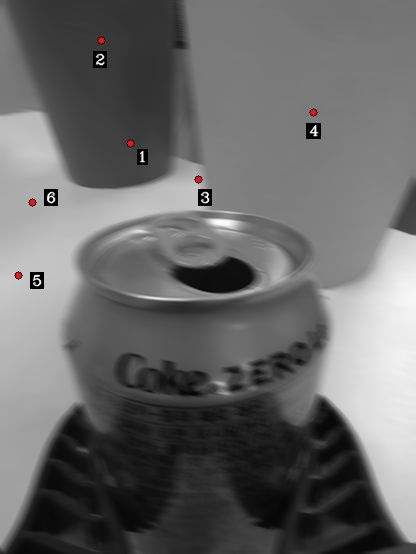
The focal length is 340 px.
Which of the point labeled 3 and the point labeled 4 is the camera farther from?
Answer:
The point labeled 3, by depth.
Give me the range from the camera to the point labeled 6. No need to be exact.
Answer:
That's 45 cm.
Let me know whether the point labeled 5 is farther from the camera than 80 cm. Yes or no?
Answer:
No
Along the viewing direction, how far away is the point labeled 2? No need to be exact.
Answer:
36 cm from the camera.
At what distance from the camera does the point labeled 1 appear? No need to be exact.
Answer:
44 cm from the camera.
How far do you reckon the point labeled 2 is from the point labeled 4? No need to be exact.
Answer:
~28 cm
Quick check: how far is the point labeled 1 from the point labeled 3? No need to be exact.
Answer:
Estimated: 11 cm.
